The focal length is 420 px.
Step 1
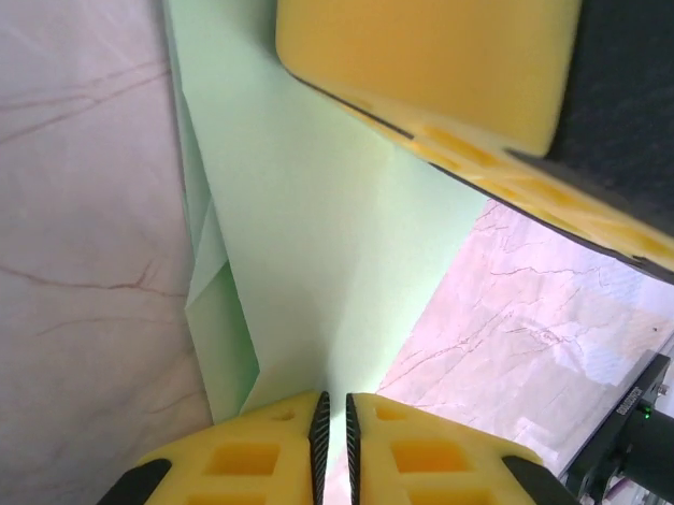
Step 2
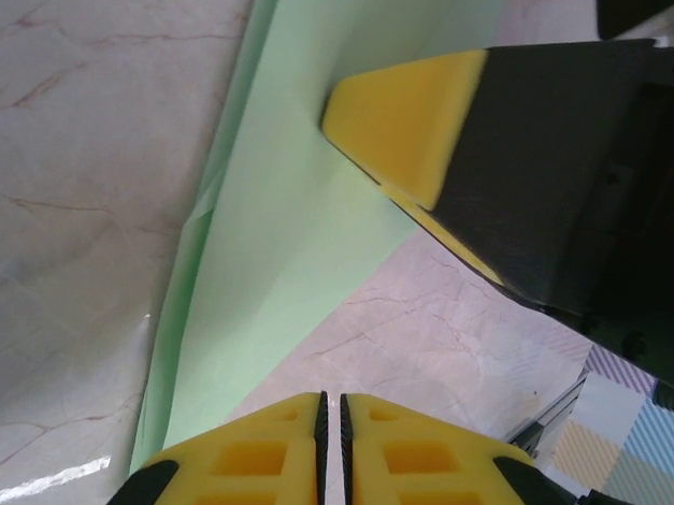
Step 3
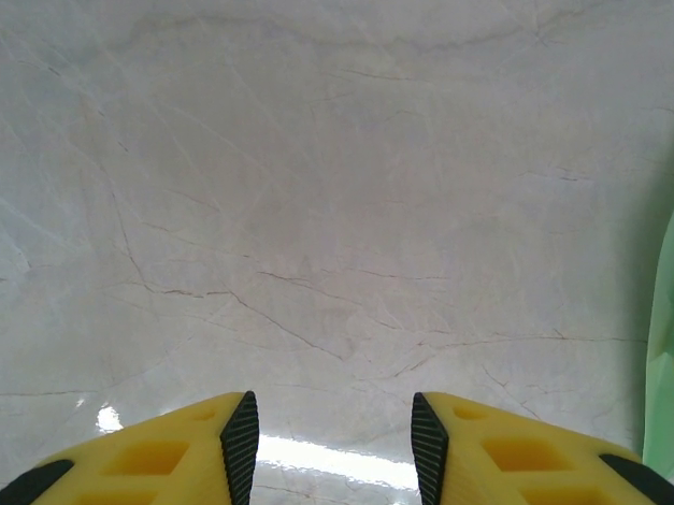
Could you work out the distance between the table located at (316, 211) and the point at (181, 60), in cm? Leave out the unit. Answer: 8.6
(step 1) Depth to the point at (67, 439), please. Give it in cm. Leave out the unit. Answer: 5.9
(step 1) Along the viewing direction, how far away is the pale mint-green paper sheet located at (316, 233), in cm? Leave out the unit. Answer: 7.9
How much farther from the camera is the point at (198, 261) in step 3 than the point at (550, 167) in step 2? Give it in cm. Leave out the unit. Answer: 9.5
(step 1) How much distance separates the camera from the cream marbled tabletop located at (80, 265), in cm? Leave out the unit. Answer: 5.3
